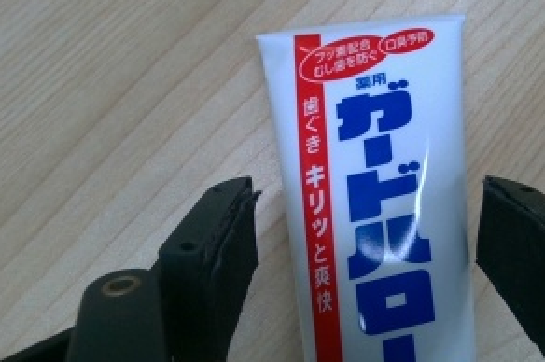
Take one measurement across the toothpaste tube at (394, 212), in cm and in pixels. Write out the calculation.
Actual size: about 4.5 cm
Opposite edges: (289, 217), (466, 210)
Size in pixels = sqrt((466 - 289)^2 + (217 - 210)^2) = 177 px
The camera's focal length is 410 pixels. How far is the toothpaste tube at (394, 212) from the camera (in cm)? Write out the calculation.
Depth = focal length * actual size / size in pixels = 410 * 4.5 / 177 = 10.4 cm
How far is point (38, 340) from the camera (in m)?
0.128
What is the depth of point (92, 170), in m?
0.130
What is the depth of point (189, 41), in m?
0.132
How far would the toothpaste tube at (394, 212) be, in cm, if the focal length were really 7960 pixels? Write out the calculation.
Depth = focal length * actual size / size in pixels = 7960 * 4.5 / 177 = 202.4 cm
